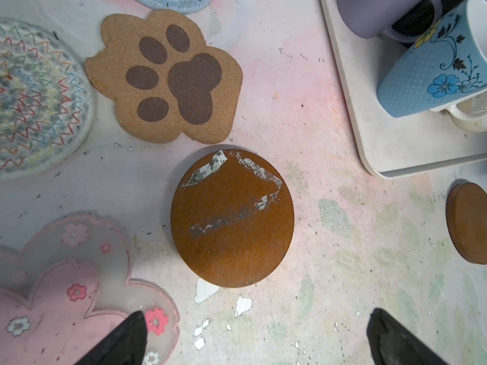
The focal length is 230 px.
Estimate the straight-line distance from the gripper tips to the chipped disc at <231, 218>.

My estimate: 10.3 cm.

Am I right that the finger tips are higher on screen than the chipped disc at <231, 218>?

No.

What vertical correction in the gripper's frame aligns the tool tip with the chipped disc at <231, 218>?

It's 2.1 cm down in the gripper's frame.

